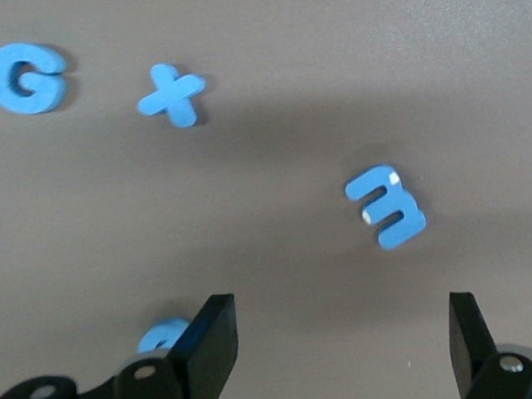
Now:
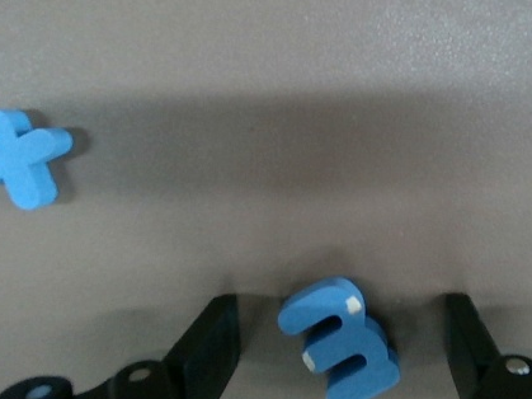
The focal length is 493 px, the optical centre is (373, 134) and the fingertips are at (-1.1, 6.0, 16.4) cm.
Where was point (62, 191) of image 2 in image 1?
[199, 116]
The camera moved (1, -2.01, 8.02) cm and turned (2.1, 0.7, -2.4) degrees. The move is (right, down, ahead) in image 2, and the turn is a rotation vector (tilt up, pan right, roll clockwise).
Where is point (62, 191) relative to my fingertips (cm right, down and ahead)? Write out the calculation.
In image 1: (199, 116)
Lens distortion: small
With the camera's turn undone = (199, 116) rotated by (-2.1, -0.7, 2.4) degrees = (193, 127)
Shift in x = 193 - 62 = 131 px
Pixels from centre = 193 - 373 = -180 px
Depth = (focal length * move right - pixels from centre * move ahead) / shift = (493 * 1 - (-180) * 8.02) / 131 = (493 - (-1443.6)) / 131 = 1936.6 / 131 = 14.8 cm
Right of the camera = (x - centre x) * depth / focal length = (62 - 373) * 14.8 / 493 = -9.3 cm
Down from the camera = (y - centre y) * depth / focal length = (191 - 134) * 14.8 / 493 = 1.7 cm
Offset = (right, down, depth) - fingertips = (-9.3, 1.7, 14.8) - (-1.1, 6.0, 16.4) = (-8.2, -4.3, -1.6) cm
Would the fingertips close on that exact spot? no
